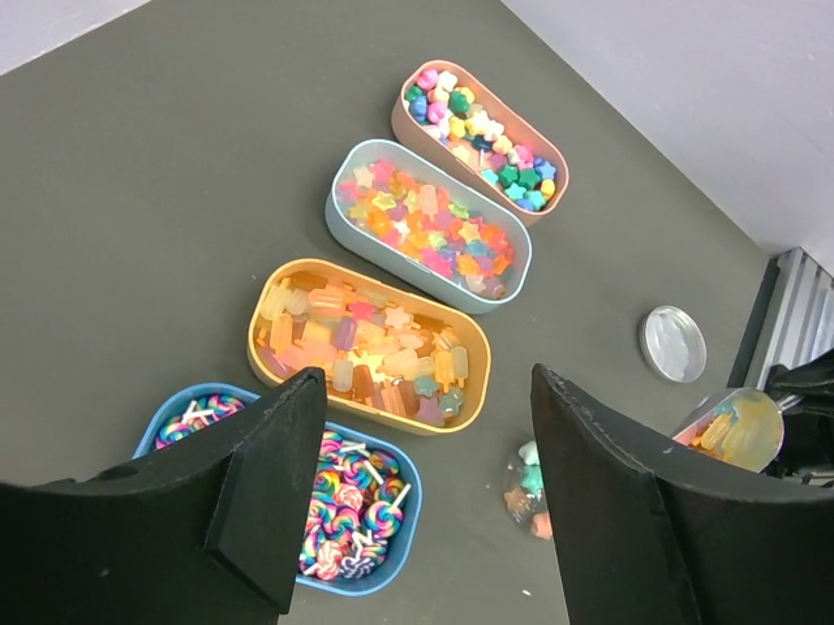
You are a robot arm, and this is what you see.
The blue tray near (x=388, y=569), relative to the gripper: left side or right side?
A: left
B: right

A

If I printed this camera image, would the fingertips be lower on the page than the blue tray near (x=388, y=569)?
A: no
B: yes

A

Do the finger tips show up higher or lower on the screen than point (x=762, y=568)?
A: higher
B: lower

A

